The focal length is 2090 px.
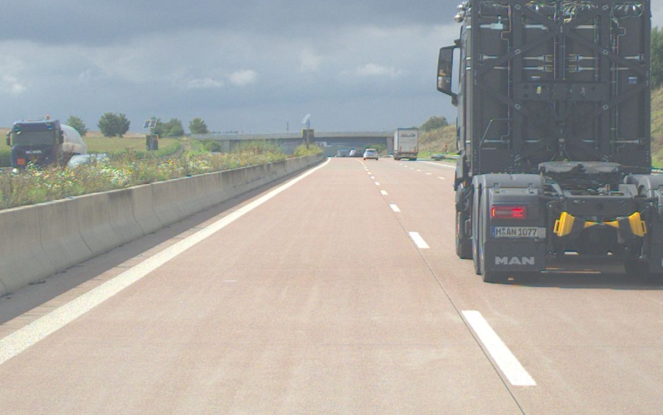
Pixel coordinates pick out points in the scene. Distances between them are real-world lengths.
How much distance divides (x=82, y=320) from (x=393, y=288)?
17.0 ft

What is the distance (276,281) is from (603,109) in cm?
496

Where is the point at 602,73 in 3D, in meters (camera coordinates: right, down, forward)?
(3.34, -1.64, 25.71)

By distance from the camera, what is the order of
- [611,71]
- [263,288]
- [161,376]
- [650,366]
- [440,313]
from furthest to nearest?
[611,71] > [263,288] > [440,313] > [650,366] > [161,376]

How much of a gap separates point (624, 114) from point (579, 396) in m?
13.1

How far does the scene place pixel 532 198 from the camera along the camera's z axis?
2177 cm

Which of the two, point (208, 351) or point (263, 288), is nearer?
point (208, 351)

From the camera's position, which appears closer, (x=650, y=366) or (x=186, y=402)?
(x=186, y=402)

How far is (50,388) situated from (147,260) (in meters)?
14.0

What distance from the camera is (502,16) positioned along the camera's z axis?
1011 inches

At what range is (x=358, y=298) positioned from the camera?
20978mm

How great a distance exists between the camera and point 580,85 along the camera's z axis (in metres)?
25.6

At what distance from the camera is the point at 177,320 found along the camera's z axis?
18.3 meters

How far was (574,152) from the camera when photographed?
1011 inches

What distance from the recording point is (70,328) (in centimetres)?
1727

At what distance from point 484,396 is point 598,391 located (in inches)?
33.0

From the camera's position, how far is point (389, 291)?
22.0m

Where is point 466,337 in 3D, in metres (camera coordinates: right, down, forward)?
(1.08, 1.03, 16.62)

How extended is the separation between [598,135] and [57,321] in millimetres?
9700

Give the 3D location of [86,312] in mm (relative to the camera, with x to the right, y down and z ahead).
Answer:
(-2208, 938, 18876)

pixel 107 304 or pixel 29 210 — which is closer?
pixel 107 304

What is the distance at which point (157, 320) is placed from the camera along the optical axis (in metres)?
18.2

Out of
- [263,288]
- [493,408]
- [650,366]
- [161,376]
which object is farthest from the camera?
[263,288]
